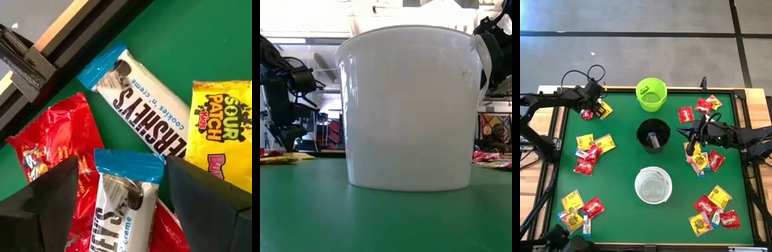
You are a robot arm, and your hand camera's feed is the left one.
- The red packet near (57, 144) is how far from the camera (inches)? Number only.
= 5.5
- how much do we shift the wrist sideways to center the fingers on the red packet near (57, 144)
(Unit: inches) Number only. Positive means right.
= -1.5
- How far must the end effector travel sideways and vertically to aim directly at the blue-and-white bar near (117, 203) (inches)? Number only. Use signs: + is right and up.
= [-0.1, -0.7]
